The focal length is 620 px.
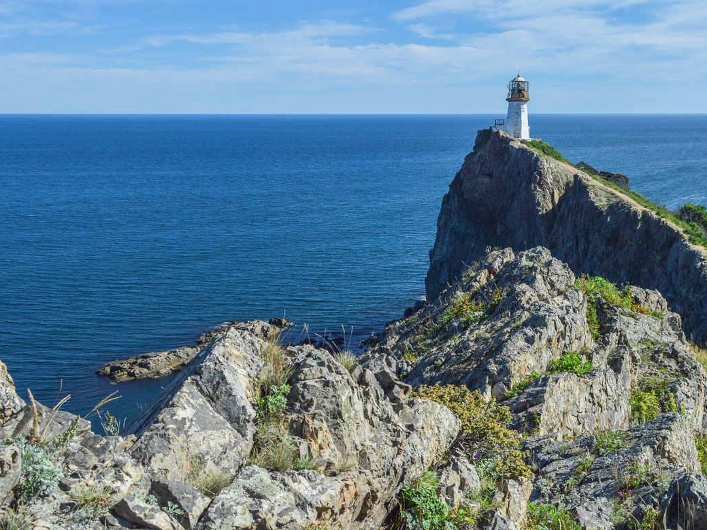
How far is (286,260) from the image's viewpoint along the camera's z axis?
69117mm

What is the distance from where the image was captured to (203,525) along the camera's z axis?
5.43 meters

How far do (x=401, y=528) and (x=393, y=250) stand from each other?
69.6 meters

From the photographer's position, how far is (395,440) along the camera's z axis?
7564mm

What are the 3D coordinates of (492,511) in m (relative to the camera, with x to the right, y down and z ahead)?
(1.64, 2.90, 7.16)

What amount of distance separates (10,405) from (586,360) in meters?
11.8

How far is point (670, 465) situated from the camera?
9.46m

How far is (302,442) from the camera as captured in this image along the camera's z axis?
6733 millimetres

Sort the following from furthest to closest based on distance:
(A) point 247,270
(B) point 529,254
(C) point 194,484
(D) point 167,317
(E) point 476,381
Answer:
1. (A) point 247,270
2. (D) point 167,317
3. (B) point 529,254
4. (E) point 476,381
5. (C) point 194,484

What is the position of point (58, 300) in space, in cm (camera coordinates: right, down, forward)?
(-2508, 306, 5491)

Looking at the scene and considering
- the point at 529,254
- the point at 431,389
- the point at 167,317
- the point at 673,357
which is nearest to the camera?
the point at 431,389

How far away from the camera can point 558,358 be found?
14.3 meters

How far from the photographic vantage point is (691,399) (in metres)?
13.7

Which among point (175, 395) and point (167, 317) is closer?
point (175, 395)

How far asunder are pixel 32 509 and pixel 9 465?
1.58ft

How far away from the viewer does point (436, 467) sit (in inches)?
319

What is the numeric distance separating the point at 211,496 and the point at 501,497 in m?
3.79

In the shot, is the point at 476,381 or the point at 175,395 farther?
the point at 476,381

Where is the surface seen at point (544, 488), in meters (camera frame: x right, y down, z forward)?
(2.86, 3.35, 9.07)

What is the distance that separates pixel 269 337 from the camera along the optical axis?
8392 mm

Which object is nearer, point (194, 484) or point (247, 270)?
point (194, 484)

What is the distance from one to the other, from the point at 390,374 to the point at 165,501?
13.6ft

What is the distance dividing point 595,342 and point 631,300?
16.8 feet
